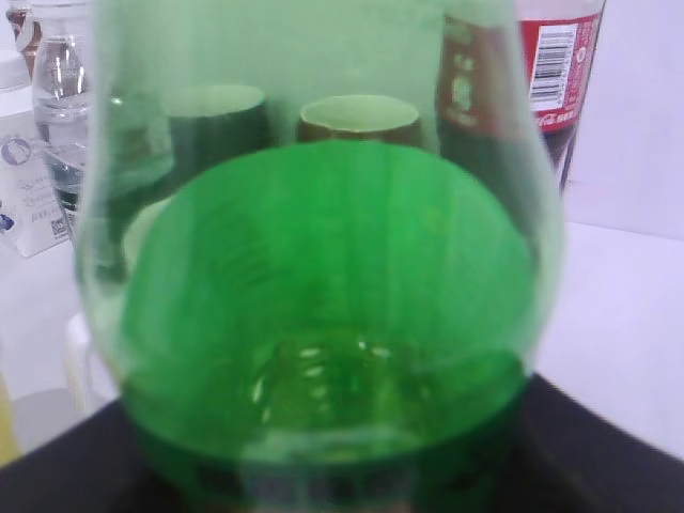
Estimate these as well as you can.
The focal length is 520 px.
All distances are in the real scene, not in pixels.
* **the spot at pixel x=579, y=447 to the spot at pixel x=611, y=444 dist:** 0.5 cm.
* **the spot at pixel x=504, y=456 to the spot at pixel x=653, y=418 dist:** 22.5 cm.
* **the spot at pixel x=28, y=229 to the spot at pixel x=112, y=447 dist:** 34.9 cm.
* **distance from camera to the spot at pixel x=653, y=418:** 25.4 cm.
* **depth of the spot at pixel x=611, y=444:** 6.8 cm.
